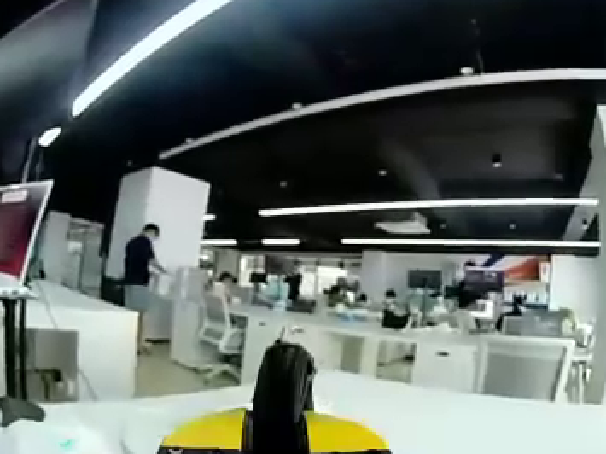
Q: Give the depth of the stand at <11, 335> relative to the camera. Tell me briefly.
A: 0.67 m from the camera.
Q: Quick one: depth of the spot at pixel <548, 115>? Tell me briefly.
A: Depth: 2.58 m.
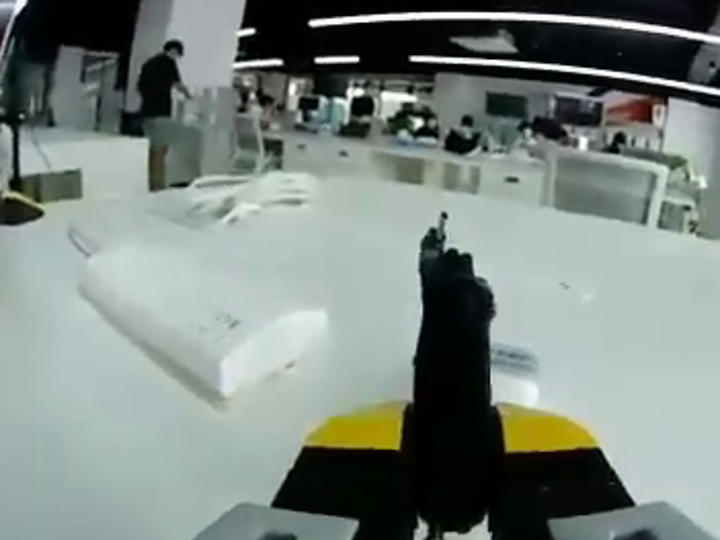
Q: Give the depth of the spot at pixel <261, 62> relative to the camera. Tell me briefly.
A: 5.03 m from the camera.
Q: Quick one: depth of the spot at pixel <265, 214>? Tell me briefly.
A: Depth: 0.64 m.
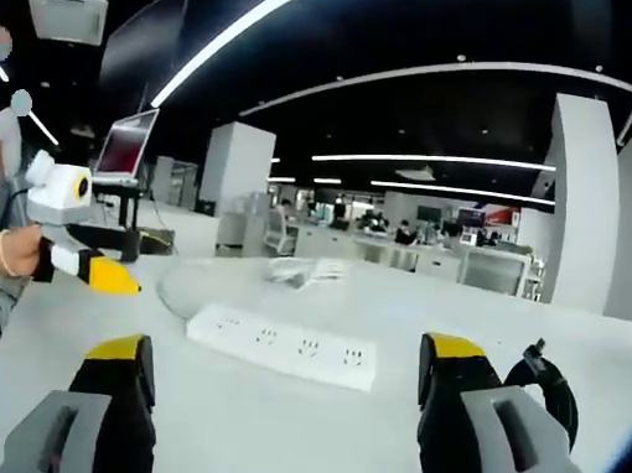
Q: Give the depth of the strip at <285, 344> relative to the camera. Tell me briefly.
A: 0.25 m from the camera.
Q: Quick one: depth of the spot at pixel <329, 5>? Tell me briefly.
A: Depth: 1.70 m.
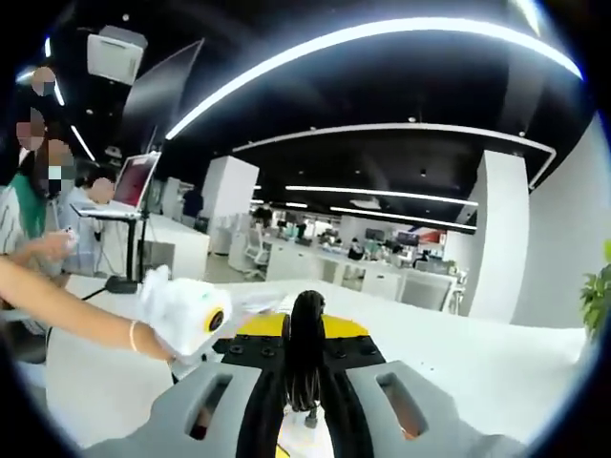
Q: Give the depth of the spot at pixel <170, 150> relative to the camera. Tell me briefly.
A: 4.28 m from the camera.
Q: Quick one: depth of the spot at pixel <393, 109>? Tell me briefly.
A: Depth: 2.10 m.
